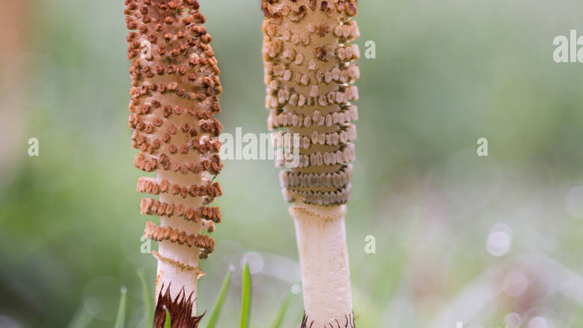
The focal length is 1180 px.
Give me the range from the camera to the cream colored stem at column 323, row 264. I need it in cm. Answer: 18
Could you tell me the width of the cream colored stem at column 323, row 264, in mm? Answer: 7
